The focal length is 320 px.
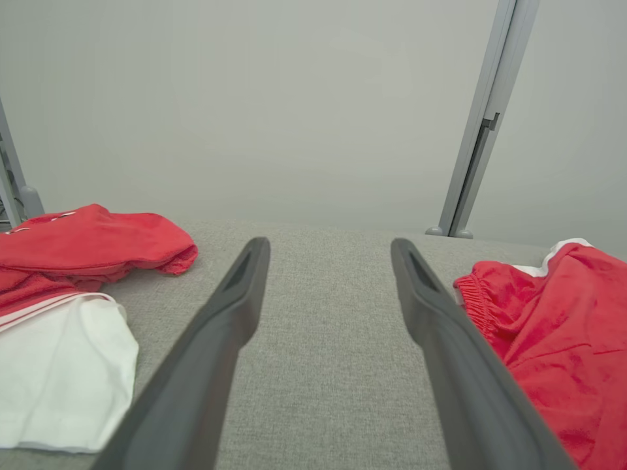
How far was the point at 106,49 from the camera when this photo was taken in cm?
60.7

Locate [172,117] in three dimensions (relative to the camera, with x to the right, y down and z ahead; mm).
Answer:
(-285, -237, 658)

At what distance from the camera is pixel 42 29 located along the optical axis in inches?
23.60

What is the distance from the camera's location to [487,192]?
66.3 centimetres

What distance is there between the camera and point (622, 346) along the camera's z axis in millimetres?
222

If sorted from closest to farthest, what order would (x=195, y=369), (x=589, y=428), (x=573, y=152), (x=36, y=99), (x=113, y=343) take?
(x=195, y=369) < (x=589, y=428) < (x=113, y=343) < (x=573, y=152) < (x=36, y=99)

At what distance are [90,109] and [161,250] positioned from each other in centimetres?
55.7

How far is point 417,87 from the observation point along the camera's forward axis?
58.0 centimetres

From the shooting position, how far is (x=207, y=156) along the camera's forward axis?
0.69 metres

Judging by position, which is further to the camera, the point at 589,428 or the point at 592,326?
the point at 592,326

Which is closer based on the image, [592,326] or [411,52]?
[592,326]

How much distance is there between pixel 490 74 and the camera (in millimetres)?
557

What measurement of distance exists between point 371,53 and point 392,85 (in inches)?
2.67

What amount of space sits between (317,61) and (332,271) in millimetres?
437

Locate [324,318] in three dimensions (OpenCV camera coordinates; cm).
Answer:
(1.0, 7.0, 26.6)

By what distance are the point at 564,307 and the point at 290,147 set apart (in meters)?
0.55

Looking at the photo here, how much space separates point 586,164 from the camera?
23.88 inches

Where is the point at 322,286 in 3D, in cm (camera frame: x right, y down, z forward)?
(0.9, 5.0, 30.3)

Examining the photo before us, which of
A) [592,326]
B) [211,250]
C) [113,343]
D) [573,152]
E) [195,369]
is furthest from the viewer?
[573,152]

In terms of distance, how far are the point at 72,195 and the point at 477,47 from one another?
0.92m

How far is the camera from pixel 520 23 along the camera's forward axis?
1.676 ft

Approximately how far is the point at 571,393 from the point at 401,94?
55.0 centimetres

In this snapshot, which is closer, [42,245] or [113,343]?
[113,343]
